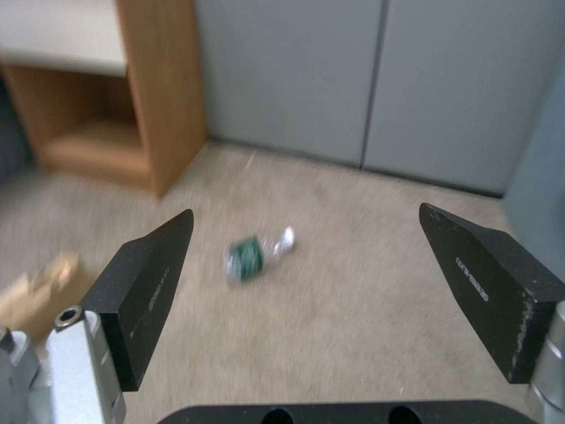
What depth does the camera see the point at x=544, y=249 at (metres)? -> ~0.60 meters
Camera-to-point at x=329, y=200 range (metres)? -> ~0.80 meters
What's the extra depth of the point at x=93, y=135 beyond the point at x=148, y=159 (metres)? -> ~0.14 meters
Depth estimate for the point at x=227, y=211, please. Measure in metres. -> ~0.76 meters
What's the range from the camera to the point at x=269, y=316 (metres)? -> ~0.55 meters
Let me know the depth of the point at x=39, y=134. Measure in metres. -> ~0.80 meters
Judging from the image, how far is the point at x=148, y=159 from the point at x=269, y=316 (metres)? -> ~0.45 meters
The point at x=544, y=249 to the point at x=227, y=211, how far (metres)? -> ~0.72 meters
